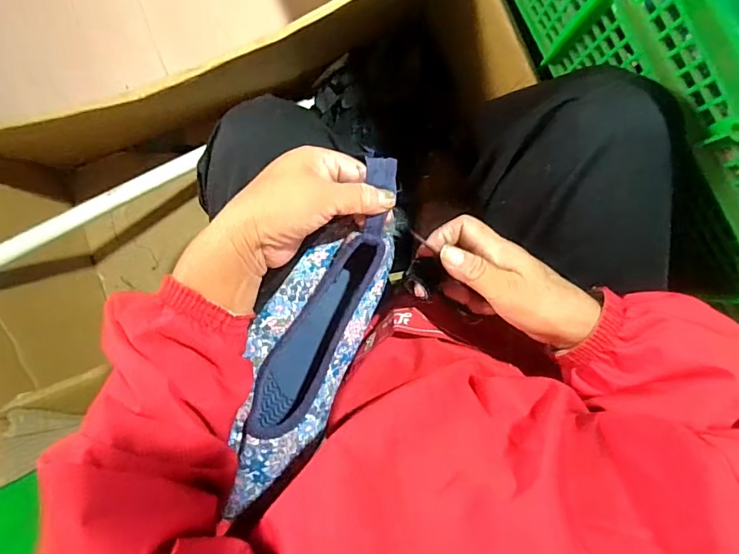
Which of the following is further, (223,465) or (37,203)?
(37,203)

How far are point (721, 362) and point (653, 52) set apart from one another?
267 millimetres

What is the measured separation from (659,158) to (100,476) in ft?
1.515

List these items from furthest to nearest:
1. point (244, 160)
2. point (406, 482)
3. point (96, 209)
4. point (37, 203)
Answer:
point (37, 203) > point (96, 209) > point (244, 160) > point (406, 482)

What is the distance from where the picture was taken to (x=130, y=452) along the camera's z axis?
0.301m

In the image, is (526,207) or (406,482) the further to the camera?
(526,207)

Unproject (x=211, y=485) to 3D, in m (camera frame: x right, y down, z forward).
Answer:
(-0.109, 0.144, 0.327)

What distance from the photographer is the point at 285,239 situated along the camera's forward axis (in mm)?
329

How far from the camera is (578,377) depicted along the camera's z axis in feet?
1.195

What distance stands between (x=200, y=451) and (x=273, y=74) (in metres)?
0.567

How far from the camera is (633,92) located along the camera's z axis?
375 mm

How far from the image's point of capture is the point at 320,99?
76.1 cm

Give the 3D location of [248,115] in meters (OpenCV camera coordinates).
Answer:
(-0.108, -0.145, 0.424)

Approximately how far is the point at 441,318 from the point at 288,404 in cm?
16.0

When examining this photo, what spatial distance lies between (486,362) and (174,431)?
245 millimetres

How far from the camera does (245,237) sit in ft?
1.044

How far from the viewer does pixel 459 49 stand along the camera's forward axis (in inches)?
25.65

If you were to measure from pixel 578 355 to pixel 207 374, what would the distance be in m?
0.268

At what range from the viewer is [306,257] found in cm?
39.3

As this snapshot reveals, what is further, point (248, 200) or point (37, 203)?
point (37, 203)

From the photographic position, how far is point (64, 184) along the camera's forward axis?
83.4 cm

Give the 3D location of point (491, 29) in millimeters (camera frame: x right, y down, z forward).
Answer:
(148, -300, 573)

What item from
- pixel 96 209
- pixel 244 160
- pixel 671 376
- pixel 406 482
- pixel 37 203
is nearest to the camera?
pixel 406 482
